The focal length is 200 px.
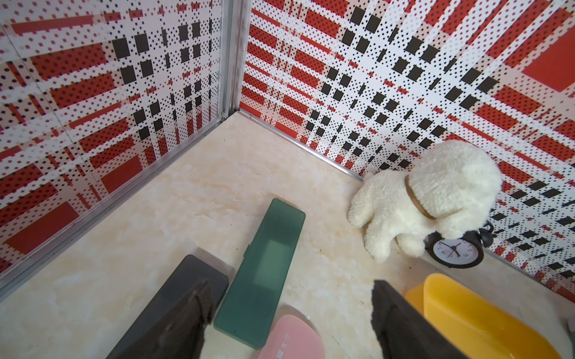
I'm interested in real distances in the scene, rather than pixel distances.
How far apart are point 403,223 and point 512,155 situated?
282mm

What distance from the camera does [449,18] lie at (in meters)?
0.314

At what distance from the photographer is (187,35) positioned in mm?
345

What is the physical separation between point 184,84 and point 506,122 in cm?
61.0

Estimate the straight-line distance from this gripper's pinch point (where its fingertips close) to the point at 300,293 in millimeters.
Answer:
246

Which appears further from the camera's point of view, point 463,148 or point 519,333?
point 519,333

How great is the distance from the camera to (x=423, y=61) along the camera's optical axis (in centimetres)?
36.1

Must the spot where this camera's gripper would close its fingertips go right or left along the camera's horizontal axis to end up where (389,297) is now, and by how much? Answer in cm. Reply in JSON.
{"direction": "right", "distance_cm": 3.9}

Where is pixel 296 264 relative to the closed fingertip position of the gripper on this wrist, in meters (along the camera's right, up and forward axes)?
(0.010, -0.085, 0.241)

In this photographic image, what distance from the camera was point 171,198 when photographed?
336 millimetres

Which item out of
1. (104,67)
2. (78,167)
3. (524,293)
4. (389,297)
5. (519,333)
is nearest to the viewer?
(389,297)

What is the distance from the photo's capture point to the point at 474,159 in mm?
277

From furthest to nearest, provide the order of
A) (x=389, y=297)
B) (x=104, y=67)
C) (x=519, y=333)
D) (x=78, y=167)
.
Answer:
(x=519, y=333) > (x=78, y=167) > (x=104, y=67) > (x=389, y=297)

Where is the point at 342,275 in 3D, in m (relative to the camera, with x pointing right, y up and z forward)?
(0.090, -0.159, 0.347)

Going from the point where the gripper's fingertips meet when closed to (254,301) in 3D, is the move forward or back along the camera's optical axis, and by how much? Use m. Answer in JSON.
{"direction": "forward", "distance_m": 0.172}

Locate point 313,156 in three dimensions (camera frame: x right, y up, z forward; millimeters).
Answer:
(57, 49, 512)

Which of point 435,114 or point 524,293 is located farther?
point 524,293

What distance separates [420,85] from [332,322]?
0.420 metres

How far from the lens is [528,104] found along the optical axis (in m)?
0.343

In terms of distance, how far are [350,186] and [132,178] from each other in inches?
18.02

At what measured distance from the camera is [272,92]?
513 millimetres

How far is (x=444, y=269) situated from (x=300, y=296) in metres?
0.333

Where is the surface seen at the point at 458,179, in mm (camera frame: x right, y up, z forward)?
(228, -3, 275)

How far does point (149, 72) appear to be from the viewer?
0.314m

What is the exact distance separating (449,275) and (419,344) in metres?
0.486

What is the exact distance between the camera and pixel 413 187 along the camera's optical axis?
328 mm

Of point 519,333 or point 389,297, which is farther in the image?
point 519,333
